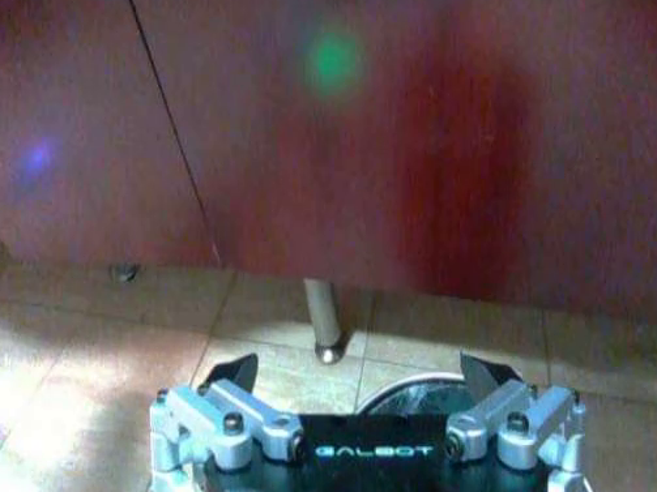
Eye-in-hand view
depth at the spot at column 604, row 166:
414 mm
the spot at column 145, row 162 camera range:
572 mm
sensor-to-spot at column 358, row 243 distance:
557 mm
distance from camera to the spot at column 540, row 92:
386 mm
